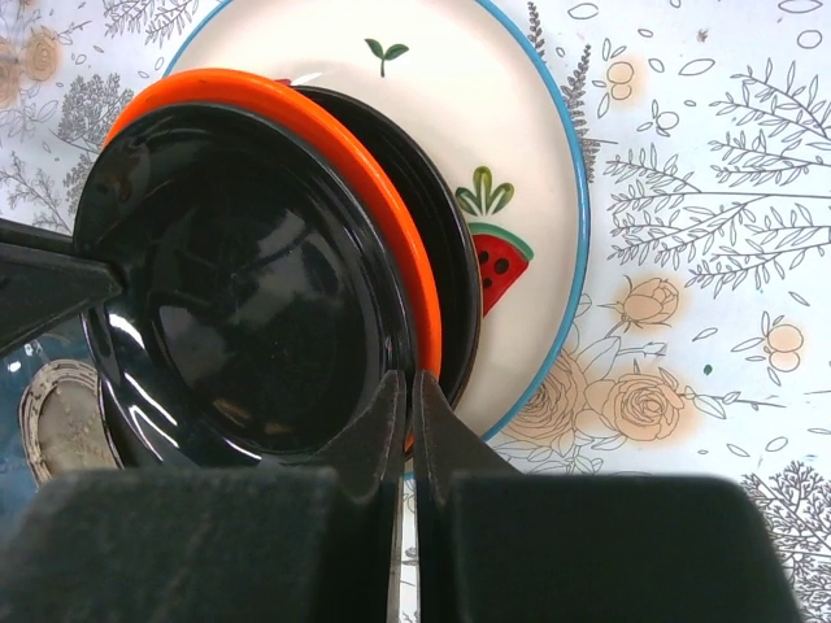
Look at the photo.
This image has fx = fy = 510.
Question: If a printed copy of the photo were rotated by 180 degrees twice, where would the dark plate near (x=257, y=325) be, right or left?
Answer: left

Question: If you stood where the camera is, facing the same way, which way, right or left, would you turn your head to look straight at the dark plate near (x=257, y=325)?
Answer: left

